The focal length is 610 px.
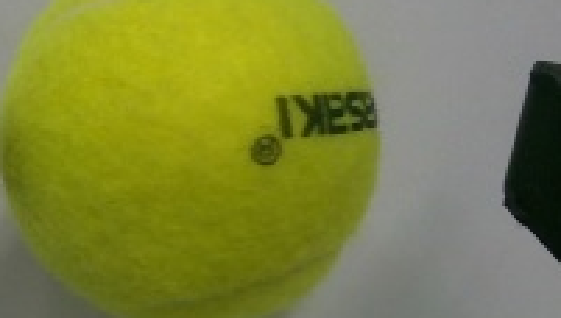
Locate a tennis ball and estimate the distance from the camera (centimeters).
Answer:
(191,138), 7.5 centimeters

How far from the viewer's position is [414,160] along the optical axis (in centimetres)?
15.6

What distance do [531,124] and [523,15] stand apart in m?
0.099

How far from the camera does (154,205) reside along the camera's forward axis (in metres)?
0.077

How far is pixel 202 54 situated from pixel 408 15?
0.106m

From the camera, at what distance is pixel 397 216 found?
5.92 inches

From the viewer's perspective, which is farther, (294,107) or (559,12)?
(559,12)

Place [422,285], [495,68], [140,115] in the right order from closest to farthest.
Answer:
[140,115], [422,285], [495,68]

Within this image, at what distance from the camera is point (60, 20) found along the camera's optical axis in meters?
0.084

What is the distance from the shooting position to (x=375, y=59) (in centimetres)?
16.1

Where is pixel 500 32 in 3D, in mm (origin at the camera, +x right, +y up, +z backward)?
(61, 36, -176)

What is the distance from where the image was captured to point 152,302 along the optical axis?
86 mm

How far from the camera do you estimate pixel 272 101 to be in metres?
0.078

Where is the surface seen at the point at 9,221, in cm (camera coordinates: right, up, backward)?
(-5.8, -1.3, -12.3)

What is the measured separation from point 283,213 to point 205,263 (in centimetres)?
1.2

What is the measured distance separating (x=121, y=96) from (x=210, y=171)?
0.049ft

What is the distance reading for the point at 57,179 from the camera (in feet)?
0.257

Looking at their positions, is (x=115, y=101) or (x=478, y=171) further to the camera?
(x=478, y=171)
